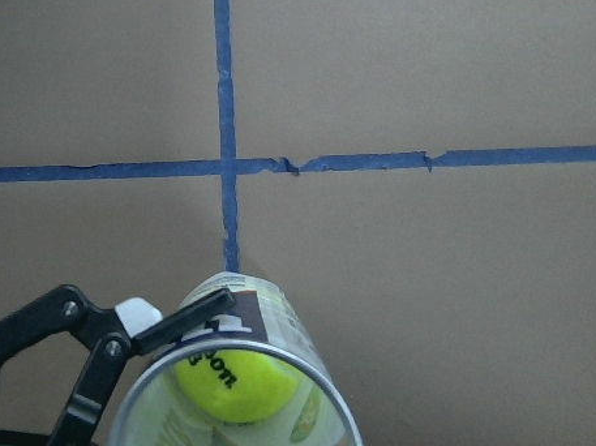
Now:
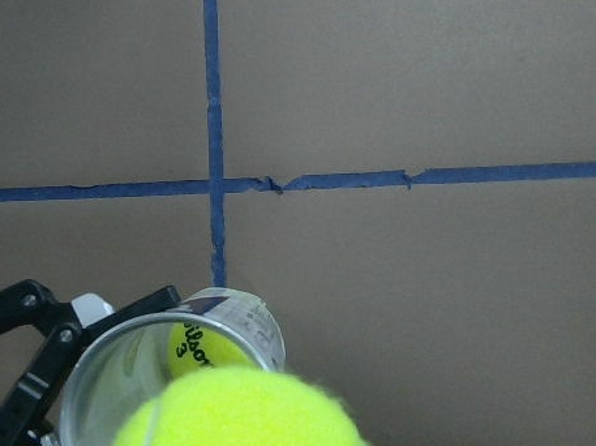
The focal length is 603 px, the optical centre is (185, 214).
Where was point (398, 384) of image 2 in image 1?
[417, 371]
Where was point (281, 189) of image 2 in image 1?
[297, 171]
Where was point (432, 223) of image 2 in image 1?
[453, 207]
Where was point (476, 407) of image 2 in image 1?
[495, 393]
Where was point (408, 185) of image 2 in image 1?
[429, 168]
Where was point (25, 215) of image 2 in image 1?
[16, 197]
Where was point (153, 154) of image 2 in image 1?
[158, 131]
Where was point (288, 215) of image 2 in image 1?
[305, 198]
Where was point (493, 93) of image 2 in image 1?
[517, 71]
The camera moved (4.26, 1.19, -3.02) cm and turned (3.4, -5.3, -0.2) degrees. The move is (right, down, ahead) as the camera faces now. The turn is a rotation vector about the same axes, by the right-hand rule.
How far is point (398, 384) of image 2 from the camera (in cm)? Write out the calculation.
Same point in image 1: (417, 371)
Lens distortion: small
Without the rotation = (417, 371) rotated by (-3.4, 5.3, 0.2) degrees = (488, 418)
Parallax in x = 488 − 398 = 90 px
Pixels from centre = 488 − 185 = 303 px
Depth = (focal length × move right − pixels from centre × move ahead) / parallax = (603 × 4.26 − 303 × (-3.02)) / 90 = (2568.78 − (-915.06)) / 90 = 3483.84 / 90 = 38.7 cm
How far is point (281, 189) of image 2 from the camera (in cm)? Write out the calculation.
Same point in image 1: (297, 171)
Lens distortion: small
Without the rotation = (297, 171) rotated by (-3.4, 5.3, 0.2) degrees = (356, 207)
Parallax in x = 356 − 281 = 75 px
Pixels from centre = 356 − 185 = 171 px
Depth = (focal length × move right − pixels from centre × move ahead) / parallax = (603 × 4.26 − 171 × (-3.02)) / 75 = (2568.78 − (-516.42)) / 75 = 3085.2 / 75 = 41.1 cm
